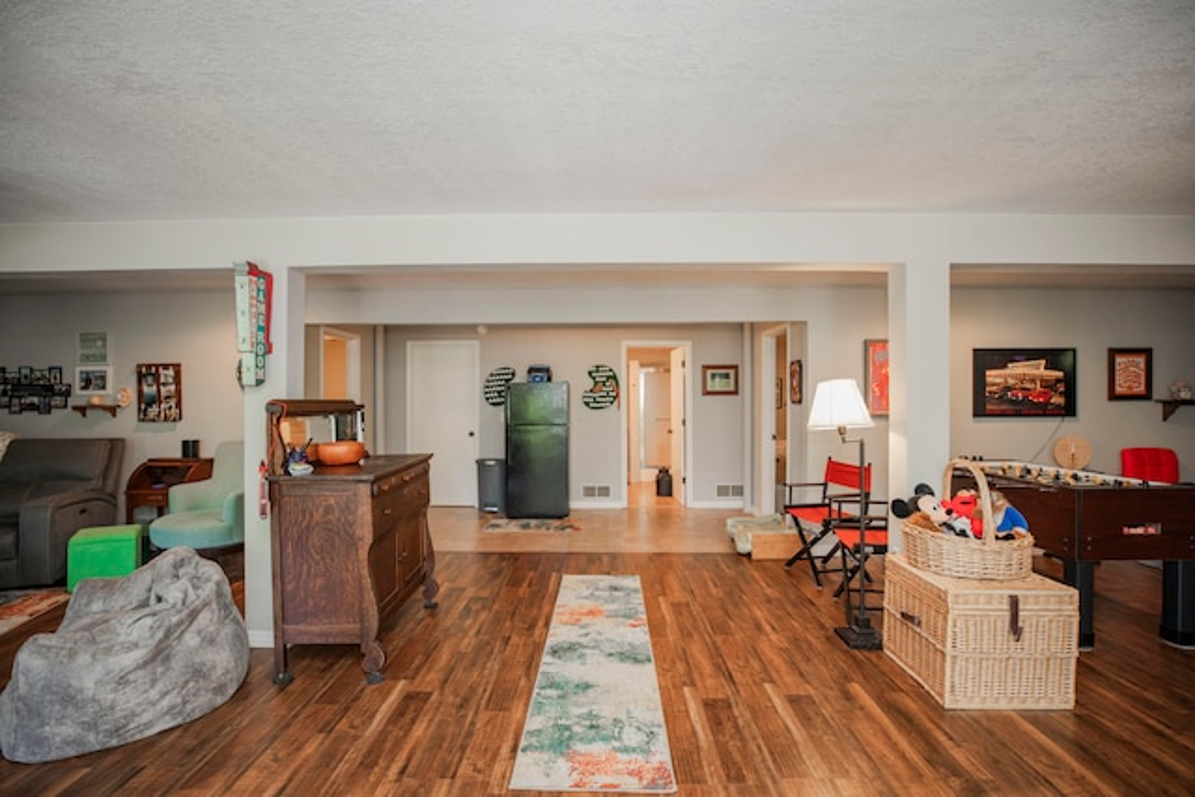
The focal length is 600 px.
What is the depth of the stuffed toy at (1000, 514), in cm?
279.3
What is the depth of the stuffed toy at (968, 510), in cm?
281.2
